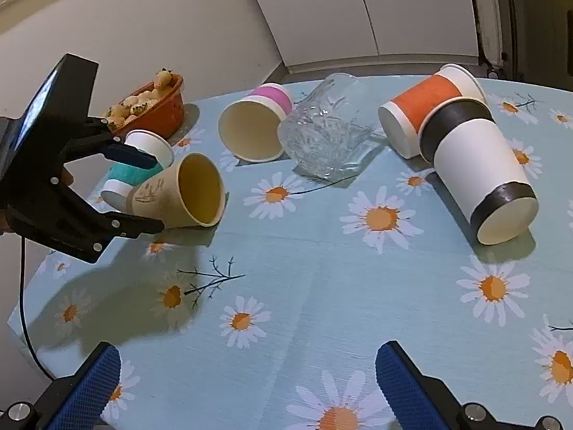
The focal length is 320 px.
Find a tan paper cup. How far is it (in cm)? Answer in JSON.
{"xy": [172, 205], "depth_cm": 27.7}
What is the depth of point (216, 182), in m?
0.313
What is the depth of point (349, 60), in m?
1.309
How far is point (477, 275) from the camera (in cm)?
17.4
